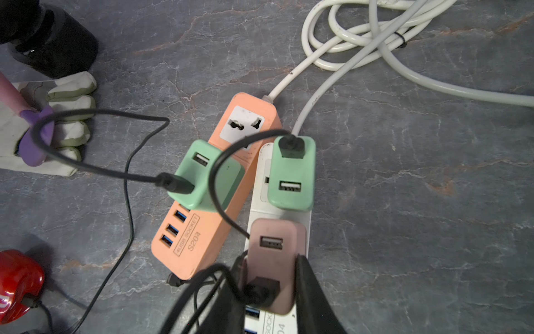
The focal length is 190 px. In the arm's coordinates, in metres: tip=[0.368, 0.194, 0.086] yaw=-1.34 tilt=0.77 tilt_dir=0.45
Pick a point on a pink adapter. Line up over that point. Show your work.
Pink adapter: at (273, 251)
Where the gripper would land: (269, 269)
Error right in the image ~ 0.003 m
Error up in the image ~ 0.010 m
Image right, in the arm's axes = (cos(yaw), sin(yaw)) = (cos(-1.34), sin(-1.34)) = (0.229, -0.973)
Image up, in the arm's axes = (-sin(yaw), cos(yaw)) = (0.973, 0.229)
Move = error right * image right + error up * image up = 0.003 * (0.229, -0.973) + 0.010 * (0.973, 0.229) = (0.010, -0.001) m
Target = tip + move = (0.368, 0.194) + (0.010, -0.001) = (0.378, 0.193) m
Length of the move = sqrt(0.010**2 + (-0.001)**2) = 0.010 m
Lined up before moving (within 0.02 m)? 0.010 < 0.02, so yes
